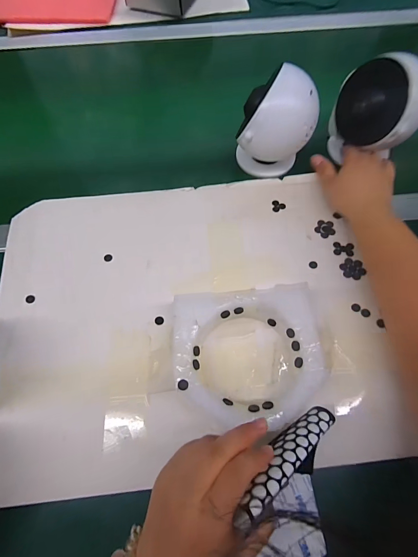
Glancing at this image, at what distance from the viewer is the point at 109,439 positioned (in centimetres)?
30.3

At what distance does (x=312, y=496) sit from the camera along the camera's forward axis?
0.278 metres

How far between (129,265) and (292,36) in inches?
38.19

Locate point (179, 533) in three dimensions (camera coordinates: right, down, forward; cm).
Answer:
(-1.8, 15.9, 19.1)

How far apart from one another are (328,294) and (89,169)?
1.179 metres

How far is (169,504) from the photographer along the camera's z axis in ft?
0.687

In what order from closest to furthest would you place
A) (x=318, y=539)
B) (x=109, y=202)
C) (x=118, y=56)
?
1. (x=318, y=539)
2. (x=109, y=202)
3. (x=118, y=56)

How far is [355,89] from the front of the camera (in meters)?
0.389

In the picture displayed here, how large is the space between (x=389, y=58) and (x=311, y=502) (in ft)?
1.583

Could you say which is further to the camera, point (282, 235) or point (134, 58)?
point (134, 58)

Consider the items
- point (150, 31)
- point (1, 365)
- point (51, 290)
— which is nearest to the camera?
point (1, 365)

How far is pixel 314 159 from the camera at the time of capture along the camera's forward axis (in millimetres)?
415

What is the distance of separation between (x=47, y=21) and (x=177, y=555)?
2.827 ft

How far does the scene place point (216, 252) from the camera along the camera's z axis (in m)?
0.387

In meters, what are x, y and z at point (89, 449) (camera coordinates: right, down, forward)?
(-0.116, 0.167, 0.299)

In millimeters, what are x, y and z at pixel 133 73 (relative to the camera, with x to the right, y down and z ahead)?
(-251, -680, 1017)

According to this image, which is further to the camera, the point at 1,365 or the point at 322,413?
the point at 1,365

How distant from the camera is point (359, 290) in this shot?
36.5 centimetres

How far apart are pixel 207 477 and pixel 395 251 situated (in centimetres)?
28.3

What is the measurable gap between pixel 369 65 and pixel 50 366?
515mm

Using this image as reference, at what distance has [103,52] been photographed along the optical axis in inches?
38.26

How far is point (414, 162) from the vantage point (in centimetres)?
153.0

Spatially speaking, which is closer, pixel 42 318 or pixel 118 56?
pixel 42 318
